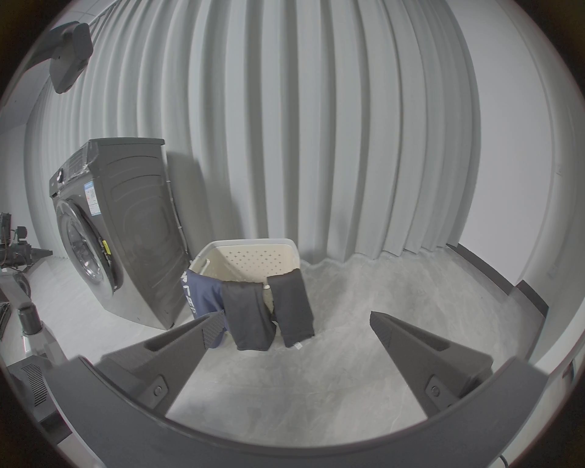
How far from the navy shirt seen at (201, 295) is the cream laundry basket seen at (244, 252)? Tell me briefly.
My estimate is 290 millimetres.
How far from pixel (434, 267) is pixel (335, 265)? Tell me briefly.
My estimate is 811 millimetres.
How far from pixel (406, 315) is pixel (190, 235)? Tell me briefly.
My estimate is 1315 millimetres.
